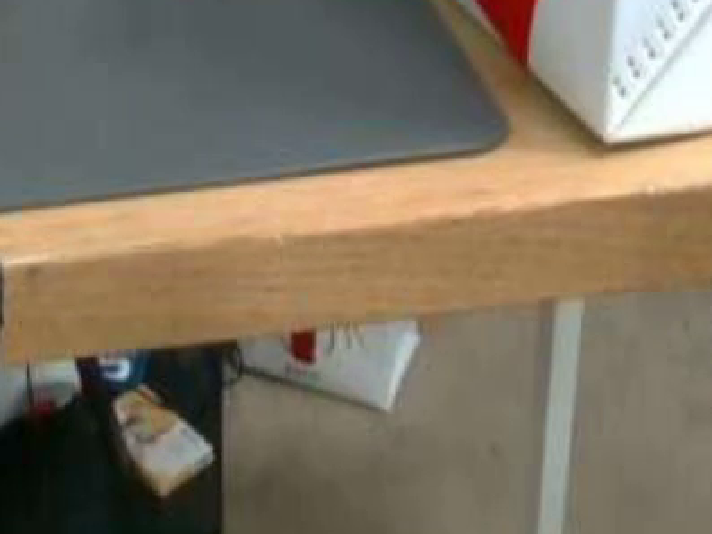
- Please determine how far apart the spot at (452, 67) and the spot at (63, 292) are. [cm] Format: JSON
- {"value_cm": 13.6}
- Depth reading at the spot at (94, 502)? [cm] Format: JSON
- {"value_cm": 125.0}
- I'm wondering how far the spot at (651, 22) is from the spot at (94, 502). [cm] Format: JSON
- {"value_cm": 116.8}
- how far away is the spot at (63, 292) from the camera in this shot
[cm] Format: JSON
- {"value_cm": 20.5}
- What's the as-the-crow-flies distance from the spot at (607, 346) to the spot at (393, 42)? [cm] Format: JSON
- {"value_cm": 140.6}
